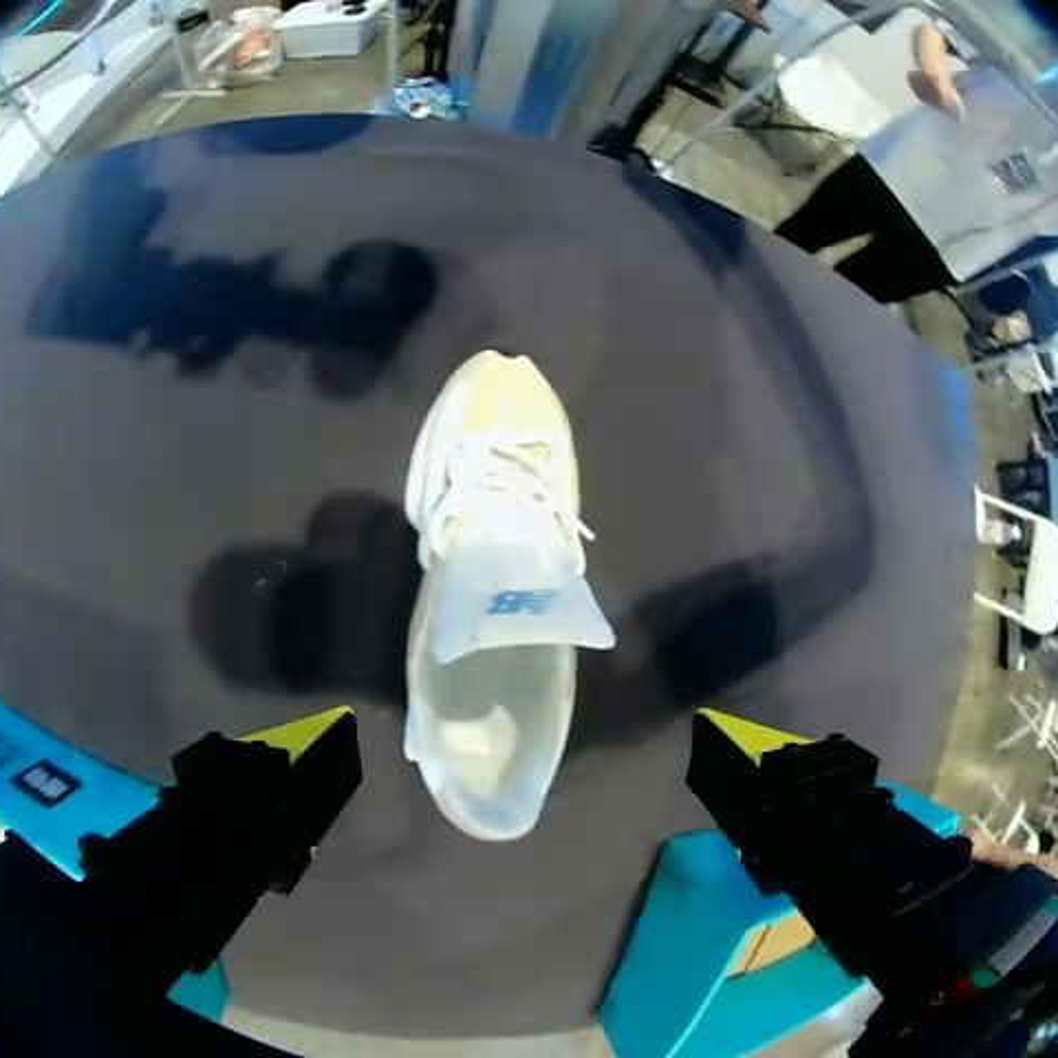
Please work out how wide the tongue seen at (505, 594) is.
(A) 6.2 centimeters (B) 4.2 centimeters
(A)
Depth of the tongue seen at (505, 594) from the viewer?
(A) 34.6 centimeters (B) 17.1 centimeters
(B)
